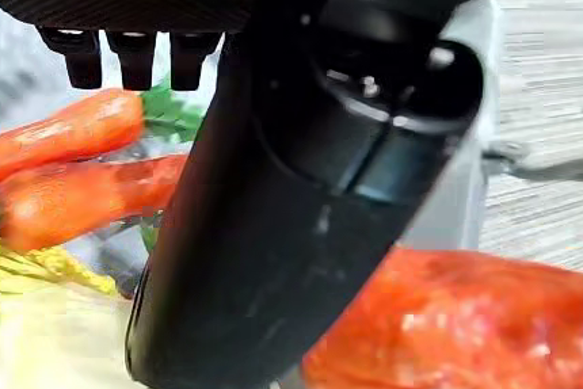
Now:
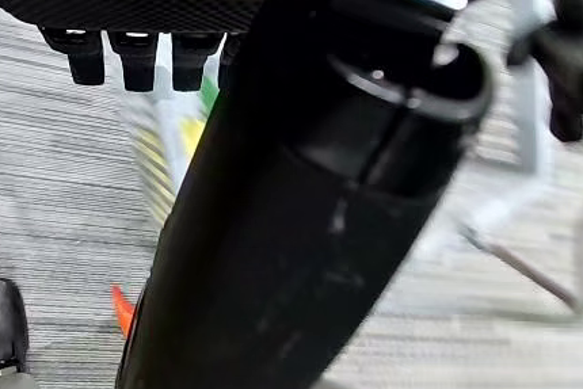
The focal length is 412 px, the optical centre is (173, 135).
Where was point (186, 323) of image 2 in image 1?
on the gripper
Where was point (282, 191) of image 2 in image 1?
on the gripper
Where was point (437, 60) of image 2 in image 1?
on the gripper
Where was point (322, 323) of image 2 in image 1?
on the gripper
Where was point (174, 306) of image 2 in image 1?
on the gripper
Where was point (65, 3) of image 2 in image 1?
on the gripper
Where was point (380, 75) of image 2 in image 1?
on the gripper
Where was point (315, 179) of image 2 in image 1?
on the gripper
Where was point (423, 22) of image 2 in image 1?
on the gripper
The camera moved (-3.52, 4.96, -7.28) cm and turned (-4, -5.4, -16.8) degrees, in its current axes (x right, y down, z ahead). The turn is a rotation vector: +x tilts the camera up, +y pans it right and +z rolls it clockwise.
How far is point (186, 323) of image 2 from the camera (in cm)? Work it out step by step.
In image 1: it moves with the camera, so can't triangulate
Depth by eye ≈ 7.4 cm
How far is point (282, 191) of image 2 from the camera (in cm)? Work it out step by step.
In image 1: it moves with the camera, so can't triangulate
Depth by eye ≈ 5.5 cm
